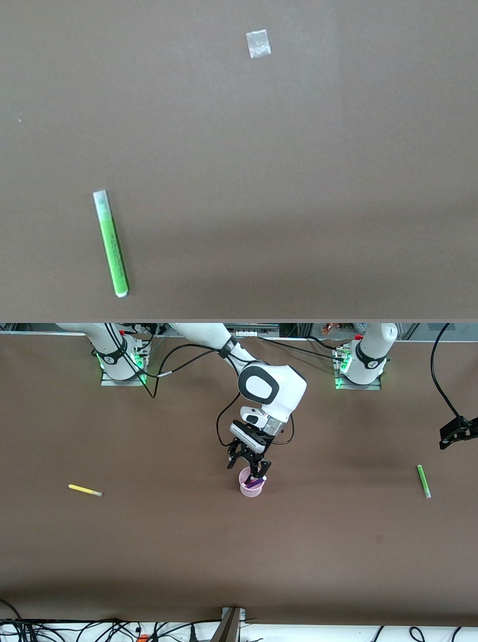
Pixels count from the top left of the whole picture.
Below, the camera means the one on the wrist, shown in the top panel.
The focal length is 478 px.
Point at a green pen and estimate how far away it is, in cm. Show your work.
Pixel: (110, 241)
Opposite edges: (99, 190), (123, 296)
Apparent size = sqrt((123 - 99)^2 + (296 - 190)^2) = 109 px
Real size: about 13.2 cm
Distance = focal length * real size / apparent size = 478 * 13.2 / 109 = 57.9 cm
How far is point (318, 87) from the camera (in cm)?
55.7
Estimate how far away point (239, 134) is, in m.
0.565
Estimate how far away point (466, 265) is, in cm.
56.1
